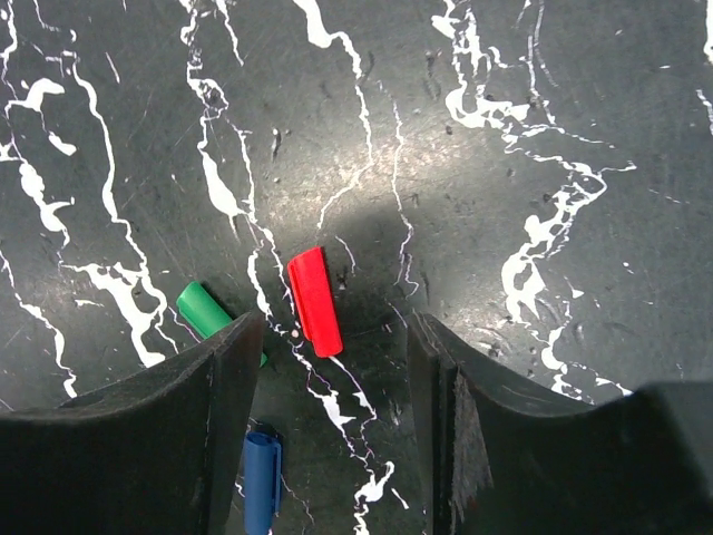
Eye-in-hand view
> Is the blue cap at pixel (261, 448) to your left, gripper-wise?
Yes.
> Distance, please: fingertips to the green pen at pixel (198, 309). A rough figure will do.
About 5 cm.
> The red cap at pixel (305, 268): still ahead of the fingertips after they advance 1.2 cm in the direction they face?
Yes.
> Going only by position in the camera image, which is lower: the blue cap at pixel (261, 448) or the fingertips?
The blue cap at pixel (261, 448).
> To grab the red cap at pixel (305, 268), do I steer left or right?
Left.
